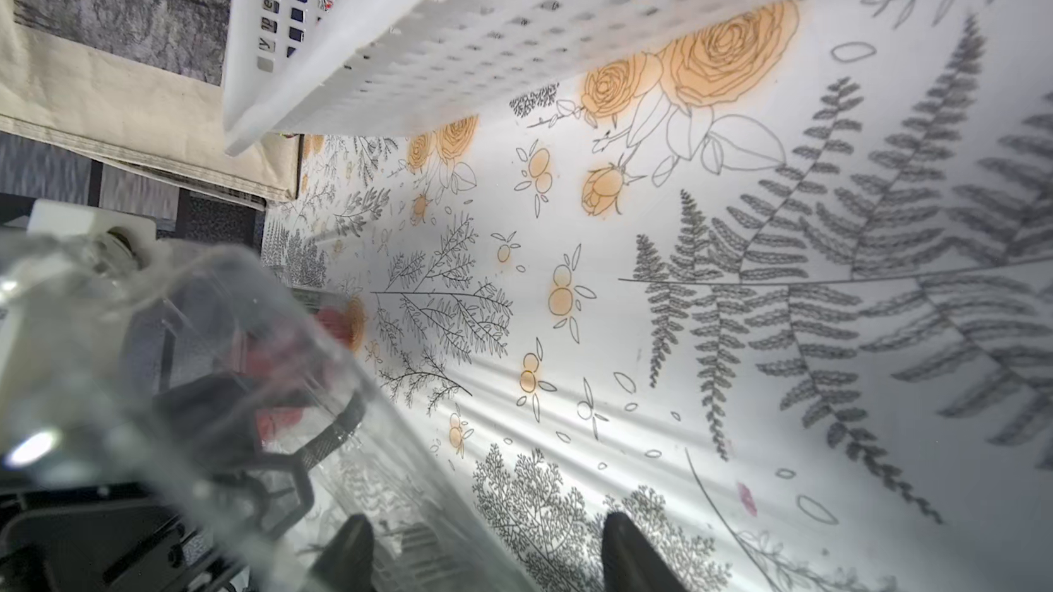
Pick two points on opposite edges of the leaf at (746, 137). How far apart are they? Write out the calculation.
Real span ≈ 1.5 cm
Edges: (746, 117), (746, 170)
Span in the image = 170 - 117 = 53 px
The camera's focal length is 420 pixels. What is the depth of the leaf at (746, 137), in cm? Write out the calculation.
Distance = focal length · real span / span in the image = 420 · 1.5 / 53 = 11.9 cm
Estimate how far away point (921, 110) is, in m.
0.098
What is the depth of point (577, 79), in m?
0.179
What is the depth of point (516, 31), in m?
0.125
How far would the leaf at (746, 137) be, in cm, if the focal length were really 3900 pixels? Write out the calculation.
Distance = focal length · real span / span in the image = 3900 · 1.5 / 53 = 110.4 cm
